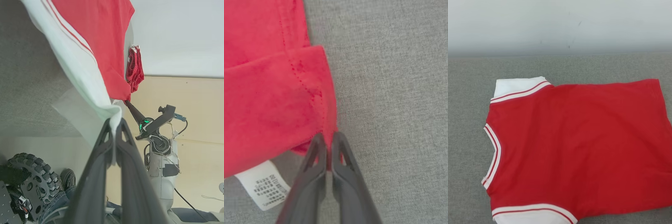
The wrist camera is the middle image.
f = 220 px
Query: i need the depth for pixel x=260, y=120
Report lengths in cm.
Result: Approximately 14.3 centimeters
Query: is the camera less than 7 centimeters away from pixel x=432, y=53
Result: Nope
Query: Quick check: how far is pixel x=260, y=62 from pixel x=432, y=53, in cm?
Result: Approximately 12.0 centimeters
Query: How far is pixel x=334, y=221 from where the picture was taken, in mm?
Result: Approximately 135 millimeters
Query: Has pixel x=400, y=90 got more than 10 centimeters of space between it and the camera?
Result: Yep
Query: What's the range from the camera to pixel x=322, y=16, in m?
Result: Approximately 0.162 meters
